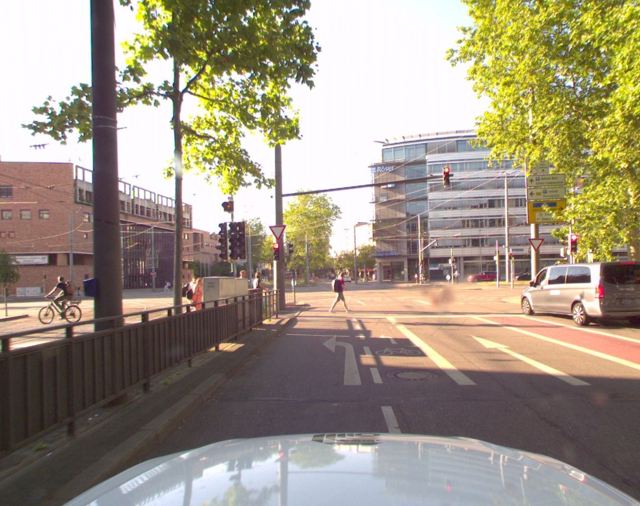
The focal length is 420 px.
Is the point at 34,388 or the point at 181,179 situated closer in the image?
the point at 34,388

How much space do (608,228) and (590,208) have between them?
17.4ft

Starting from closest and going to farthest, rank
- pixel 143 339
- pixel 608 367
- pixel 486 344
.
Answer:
pixel 143 339, pixel 608 367, pixel 486 344

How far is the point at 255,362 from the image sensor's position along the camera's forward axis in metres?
7.31

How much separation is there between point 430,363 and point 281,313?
10.9 meters

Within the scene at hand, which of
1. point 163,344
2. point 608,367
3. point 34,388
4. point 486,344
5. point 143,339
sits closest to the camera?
point 34,388

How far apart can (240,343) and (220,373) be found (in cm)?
270

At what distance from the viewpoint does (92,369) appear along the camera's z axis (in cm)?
408

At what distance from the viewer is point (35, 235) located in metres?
65.6

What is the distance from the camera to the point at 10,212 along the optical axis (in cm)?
6542

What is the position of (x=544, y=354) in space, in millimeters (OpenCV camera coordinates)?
(4265, 1894, 7609)

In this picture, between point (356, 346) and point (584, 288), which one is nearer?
point (356, 346)

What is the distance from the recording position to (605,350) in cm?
773

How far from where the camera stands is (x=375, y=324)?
506 inches

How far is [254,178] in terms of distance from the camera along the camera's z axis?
35.4 feet

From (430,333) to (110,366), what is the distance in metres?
8.06

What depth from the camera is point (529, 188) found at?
21952mm

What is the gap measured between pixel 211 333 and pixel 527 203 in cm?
1949

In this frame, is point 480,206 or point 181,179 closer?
point 181,179

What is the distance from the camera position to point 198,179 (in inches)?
457

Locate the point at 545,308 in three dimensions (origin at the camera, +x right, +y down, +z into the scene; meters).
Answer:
(7.83, 1.89, 13.94)

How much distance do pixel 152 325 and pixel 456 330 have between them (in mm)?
8333

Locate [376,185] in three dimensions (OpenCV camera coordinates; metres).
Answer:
(2.67, -3.06, 19.46)
